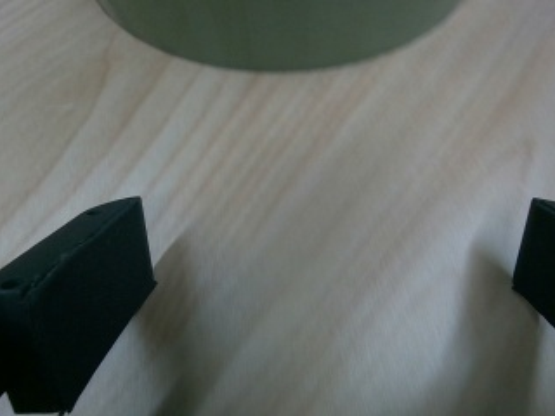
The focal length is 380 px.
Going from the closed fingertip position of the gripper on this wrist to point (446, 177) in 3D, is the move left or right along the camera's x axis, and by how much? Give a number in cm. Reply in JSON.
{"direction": "right", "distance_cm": 3.2}

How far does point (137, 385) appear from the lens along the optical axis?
0.289 ft

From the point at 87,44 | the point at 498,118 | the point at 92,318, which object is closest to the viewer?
the point at 92,318

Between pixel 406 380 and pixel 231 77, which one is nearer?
pixel 406 380

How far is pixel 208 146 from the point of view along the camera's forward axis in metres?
0.114

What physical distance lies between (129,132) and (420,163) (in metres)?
0.088

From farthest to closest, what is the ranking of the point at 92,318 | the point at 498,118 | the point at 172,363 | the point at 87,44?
the point at 87,44
the point at 498,118
the point at 172,363
the point at 92,318

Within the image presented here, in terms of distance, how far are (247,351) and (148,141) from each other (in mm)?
68

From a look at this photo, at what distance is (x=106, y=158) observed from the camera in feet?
0.373

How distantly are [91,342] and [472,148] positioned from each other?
0.108m

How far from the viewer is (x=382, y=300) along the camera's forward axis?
9.2cm

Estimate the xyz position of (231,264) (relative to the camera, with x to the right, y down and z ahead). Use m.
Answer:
(-0.012, 0.015, 0.099)

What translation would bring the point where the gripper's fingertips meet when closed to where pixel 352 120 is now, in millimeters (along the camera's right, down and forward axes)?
(6, -35, 2)

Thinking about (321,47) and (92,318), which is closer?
(92,318)

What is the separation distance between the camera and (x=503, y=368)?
3.32 inches

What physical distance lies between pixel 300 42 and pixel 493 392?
0.108 m

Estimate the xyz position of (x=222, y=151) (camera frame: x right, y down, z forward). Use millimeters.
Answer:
(-16, -17, 113)

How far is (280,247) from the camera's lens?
0.327 feet

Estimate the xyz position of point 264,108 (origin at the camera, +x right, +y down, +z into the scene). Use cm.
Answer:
(-0.4, -3.1, 11.8)

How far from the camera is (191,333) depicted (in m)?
0.092

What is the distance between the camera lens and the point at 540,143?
108mm

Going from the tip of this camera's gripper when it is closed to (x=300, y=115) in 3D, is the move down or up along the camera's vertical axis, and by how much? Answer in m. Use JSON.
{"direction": "up", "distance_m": 0.036}

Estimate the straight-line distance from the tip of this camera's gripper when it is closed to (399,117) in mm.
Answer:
42

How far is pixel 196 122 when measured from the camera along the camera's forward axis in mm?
118

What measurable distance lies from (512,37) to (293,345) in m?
0.127

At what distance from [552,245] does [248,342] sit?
2.73 inches

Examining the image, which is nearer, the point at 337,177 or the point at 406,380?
the point at 406,380
